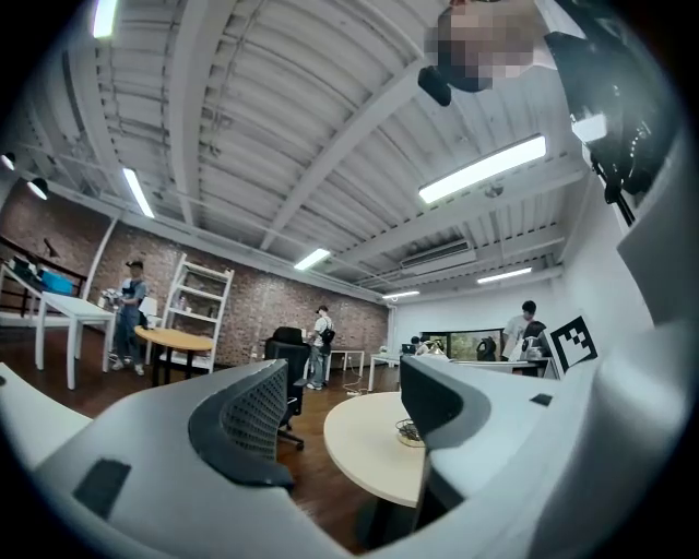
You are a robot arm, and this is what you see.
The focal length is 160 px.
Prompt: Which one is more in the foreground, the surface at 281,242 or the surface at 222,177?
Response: The surface at 222,177

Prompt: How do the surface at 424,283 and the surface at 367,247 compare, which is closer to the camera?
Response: The surface at 367,247

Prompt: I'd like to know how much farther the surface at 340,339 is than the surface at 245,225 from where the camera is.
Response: 6.3 ft

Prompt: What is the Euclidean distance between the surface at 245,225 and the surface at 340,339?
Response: 13.4 ft

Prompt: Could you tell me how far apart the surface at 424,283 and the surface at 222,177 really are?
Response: 20.0 ft

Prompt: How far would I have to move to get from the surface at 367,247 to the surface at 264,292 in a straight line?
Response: 8.8 ft

